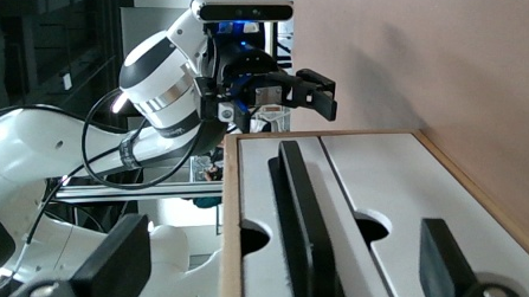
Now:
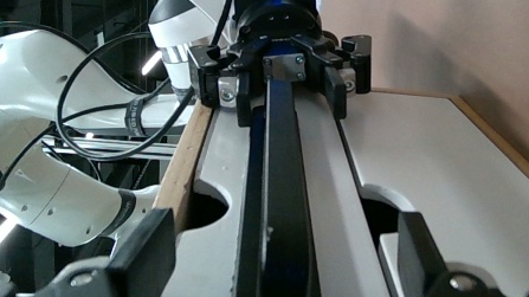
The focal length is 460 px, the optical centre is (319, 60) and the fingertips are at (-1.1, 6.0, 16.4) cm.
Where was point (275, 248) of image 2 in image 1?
[317, 254]
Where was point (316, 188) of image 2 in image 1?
[324, 215]
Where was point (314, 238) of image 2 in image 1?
[329, 248]
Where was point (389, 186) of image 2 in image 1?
[373, 208]
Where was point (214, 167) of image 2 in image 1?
[252, 209]
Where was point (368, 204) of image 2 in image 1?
[360, 221]
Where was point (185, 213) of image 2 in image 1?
[241, 243]
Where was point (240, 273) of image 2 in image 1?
[291, 274]
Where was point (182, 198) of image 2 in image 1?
[238, 233]
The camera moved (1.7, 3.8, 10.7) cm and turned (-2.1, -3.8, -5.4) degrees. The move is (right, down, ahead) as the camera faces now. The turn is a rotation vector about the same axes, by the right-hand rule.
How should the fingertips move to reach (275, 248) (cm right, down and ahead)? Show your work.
Same point in image 1: (317, 254)
Lens distortion: small
With the camera's turn undone = (317, 254) rotated by (2.1, 3.8, 5.4) degrees = (330, 235)
Shift in x = 330 − 275 = 55 px
Pixels from centre = 330 − 319 = 11 px
Depth = (focal length × move right − pixels from centre × move ahead) / shift = (460 × 1.7 − 11 × 10.7) / 55 = (782 − 117.7) / 55 = 664.3 / 55 = 12.1 cm
Right of the camera = (x − centre x) × depth / focal length = (275 − 319) × 12.1 / 460 = -1.2 cm
Down from the camera = (y − centre y) × depth / focal length = (248 − 60) × 12.1 / 460 = 4.9 cm
From the fingertips = (right, down, depth) − fingertips = (-1.2, 4.9, 12.1) − (-1.1, 6.0, 16.4) = (-0.1, -1.1, -4.3) cm
If I closed now, would that point be between the fingertips? maybe
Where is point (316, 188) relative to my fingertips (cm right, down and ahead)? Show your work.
Same point in image 1: (324, 215)
Lens distortion: small
With the camera's turn undone = (324, 215) rotated by (2.1, 3.8, 5.4) degrees = (341, 198)
Shift in x = 341 − 316 = 25 px
Pixels from centre = 341 − 319 = 22 px
Depth = (focal length × move right − pixels from centre × move ahead) / shift = (460 × 1.7 − 22 × 10.7) / 25 = (782 − 235.4) / 25 = 546.6 / 25 = 21.9 cm
Right of the camera = (x − centre x) × depth / focal length = (316 − 319) × 21.9 / 460 = -0.1 cm
Down from the camera = (y − centre y) × depth / focal length = (188 − 60) × 21.9 / 460 = 6.1 cm
From the fingertips = (right, down, depth) − fingertips = (-0.1, 6.1, 21.9) − (-1.1, 6.0, 16.4) = (1.0, 0.1, 5.5) cm
If I closed now, would that point be between the fingertips? no
